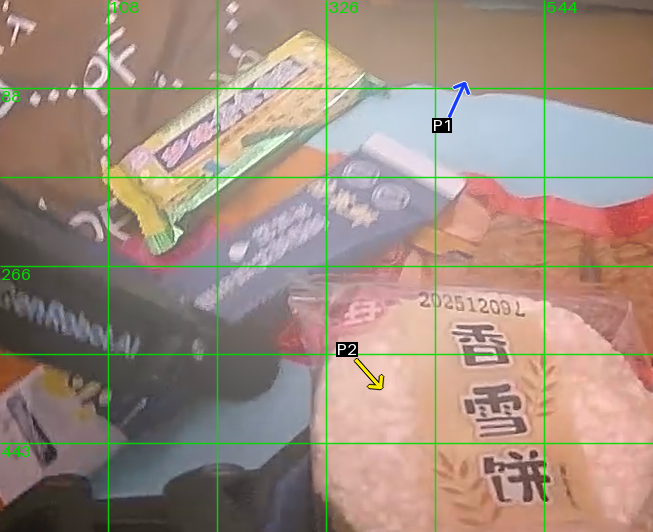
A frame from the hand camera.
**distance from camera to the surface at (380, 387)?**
The surface at (380, 387) appears at a camera distance of 125 mm.

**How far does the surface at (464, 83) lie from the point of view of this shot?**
Along the camera's viewing axis, the surface at (464, 83) is 273 mm out.

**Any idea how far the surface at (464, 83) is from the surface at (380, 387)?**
In the real scene, the surface at (464, 83) and the surface at (380, 387) are separated by 180 mm, point to point.

